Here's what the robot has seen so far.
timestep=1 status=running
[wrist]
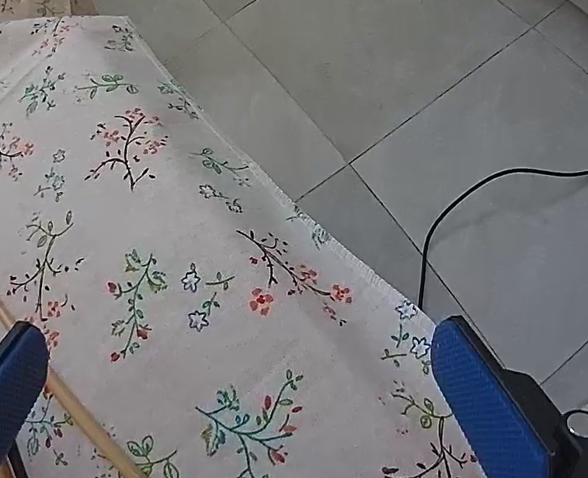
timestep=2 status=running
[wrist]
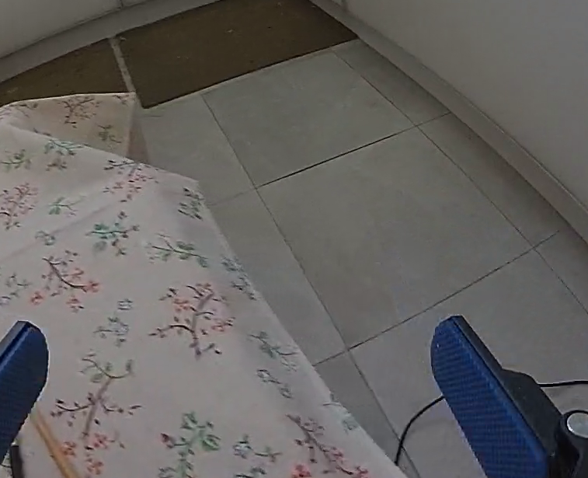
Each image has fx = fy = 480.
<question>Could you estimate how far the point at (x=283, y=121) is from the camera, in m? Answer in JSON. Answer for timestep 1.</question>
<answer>{"answer_m": 0.544}</answer>
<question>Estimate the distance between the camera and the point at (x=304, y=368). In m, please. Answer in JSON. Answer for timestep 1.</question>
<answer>{"answer_m": 0.188}</answer>
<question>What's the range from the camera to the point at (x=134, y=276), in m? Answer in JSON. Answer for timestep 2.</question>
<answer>{"answer_m": 0.315}</answer>
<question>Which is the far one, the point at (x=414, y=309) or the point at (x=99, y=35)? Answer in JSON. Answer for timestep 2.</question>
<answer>{"answer": "point at (x=99, y=35)"}</answer>
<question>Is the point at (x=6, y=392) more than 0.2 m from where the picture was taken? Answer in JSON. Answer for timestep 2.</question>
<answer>{"answer": false}</answer>
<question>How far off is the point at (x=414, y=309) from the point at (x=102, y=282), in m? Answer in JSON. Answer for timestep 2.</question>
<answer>{"answer_m": 0.390}</answer>
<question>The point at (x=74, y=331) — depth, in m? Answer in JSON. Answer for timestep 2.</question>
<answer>{"answer_m": 0.292}</answer>
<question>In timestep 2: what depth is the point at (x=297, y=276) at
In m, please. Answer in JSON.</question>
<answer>{"answer_m": 0.624}</answer>
